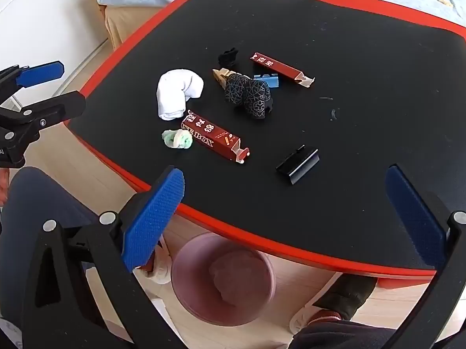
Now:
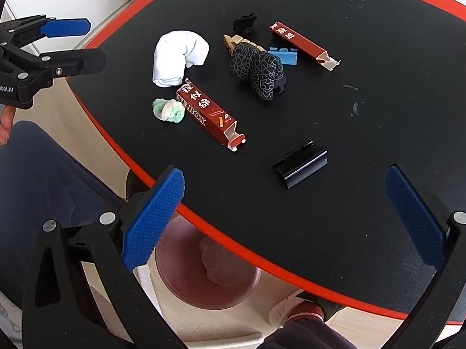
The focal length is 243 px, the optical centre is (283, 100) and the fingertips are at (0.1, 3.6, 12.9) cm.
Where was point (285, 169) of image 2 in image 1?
[287, 169]
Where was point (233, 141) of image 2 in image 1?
[240, 155]
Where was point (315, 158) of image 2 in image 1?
[309, 156]
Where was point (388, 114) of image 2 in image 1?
[361, 115]
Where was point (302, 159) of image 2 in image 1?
[298, 159]
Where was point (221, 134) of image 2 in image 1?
[228, 151]
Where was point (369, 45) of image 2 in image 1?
[336, 61]
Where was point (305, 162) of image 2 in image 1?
[302, 161]
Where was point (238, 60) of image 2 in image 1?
[231, 89]
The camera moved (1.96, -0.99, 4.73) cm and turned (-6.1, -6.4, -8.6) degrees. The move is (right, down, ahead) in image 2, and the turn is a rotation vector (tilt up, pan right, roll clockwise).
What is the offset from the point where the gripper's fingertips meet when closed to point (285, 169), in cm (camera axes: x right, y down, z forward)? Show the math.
Same point in image 1: (287, 169)
Lens distortion: small
Without the rotation = (287, 169) rotated by (6.1, 6.4, 8.6) degrees = (306, 144)
Disparity in y = 144 − 169 = -25 px
Pixels from centre = 144 − 100 = 44 px
Depth = (focal length × move down − pixels from centre × move ahead) / disparity = (243 × (-0.99) − 44 × 4.73) / (-25) = (-240.57 − 208.12) / (-25) = -448.69 / (-25) = 17.9 cm
Right of the camera ≈ 0.2 cm
Down from the camera ≈ 5.3 cm
From the fingertips = (right, down, depth) − fingertips = (0.2, 5.3, 17.9) − (0.1, 3.6, 12.9) = (0.1, 1.7, 5.0) cm
Between the fingers? no
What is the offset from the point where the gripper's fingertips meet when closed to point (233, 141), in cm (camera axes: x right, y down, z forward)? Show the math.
Same point in image 1: (240, 155)
Lens distortion: small
Without the rotation = (240, 155) rotated by (6.1, 6.4, 8.6) degrees = (262, 123)
Disparity in x = 262 − 233 = 29 px
Pixels from centre = 262 − 283 = -21 px
Depth = (focal length × move right − pixels from centre × move ahead) / disparity = (243 × 1.96 − (-21) × 4.73) / 29 = (476.28 − (-99.33)) / 29 = 575.61 / 29 = 19.8 cm
Right of the camera ≈ -4.1 cm
Down from the camera ≈ 3.5 cm
From the fingertips = (right, down, depth) − fingertips = (-4.1, 3.5, 19.8) − (0.1, 3.6, 12.9) = (-4.2, -0.1, 6.9) cm
Between the fingers? no
